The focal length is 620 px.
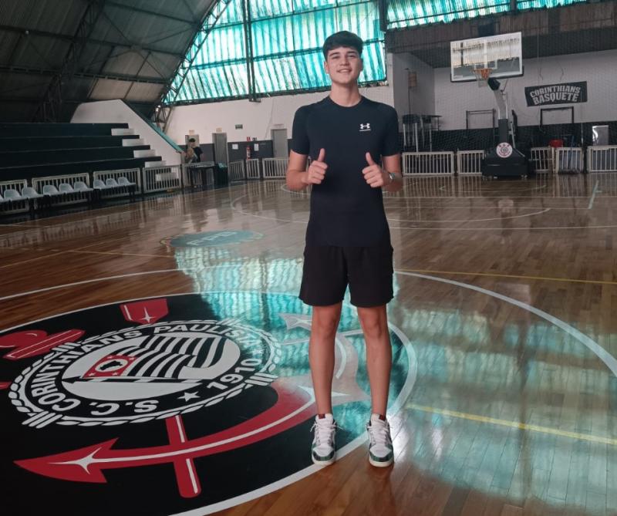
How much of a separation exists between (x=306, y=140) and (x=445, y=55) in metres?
24.0

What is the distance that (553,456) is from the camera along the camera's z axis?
9.25 feet

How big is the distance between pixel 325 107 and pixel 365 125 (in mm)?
187

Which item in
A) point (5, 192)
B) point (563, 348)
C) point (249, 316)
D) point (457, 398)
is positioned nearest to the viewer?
point (457, 398)

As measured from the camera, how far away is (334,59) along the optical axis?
2664 mm

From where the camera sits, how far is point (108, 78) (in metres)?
24.7

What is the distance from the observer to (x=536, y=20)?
806 inches

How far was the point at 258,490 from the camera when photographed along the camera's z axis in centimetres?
264

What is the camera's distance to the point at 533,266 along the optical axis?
6.84 m

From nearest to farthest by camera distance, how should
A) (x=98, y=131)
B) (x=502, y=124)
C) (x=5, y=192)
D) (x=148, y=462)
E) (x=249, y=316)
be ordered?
(x=148, y=462) < (x=249, y=316) < (x=5, y=192) < (x=502, y=124) < (x=98, y=131)

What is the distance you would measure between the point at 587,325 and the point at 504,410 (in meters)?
1.76

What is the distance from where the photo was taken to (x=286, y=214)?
1253cm

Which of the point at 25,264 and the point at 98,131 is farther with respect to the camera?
the point at 98,131

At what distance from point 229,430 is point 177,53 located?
26765mm

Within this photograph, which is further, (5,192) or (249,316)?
(5,192)

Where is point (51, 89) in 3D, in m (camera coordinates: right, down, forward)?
(-9.64, -6.30, 23.20)

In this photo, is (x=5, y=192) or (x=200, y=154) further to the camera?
(x=200, y=154)

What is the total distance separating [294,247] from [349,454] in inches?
234

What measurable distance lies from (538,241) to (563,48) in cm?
1848

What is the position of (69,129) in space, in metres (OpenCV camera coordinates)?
(-8.37, -4.52, 21.70)

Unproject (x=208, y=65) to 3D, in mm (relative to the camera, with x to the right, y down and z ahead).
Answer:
(-4468, -8626, 27688)

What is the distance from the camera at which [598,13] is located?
64.9ft

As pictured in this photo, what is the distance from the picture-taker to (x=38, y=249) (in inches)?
385
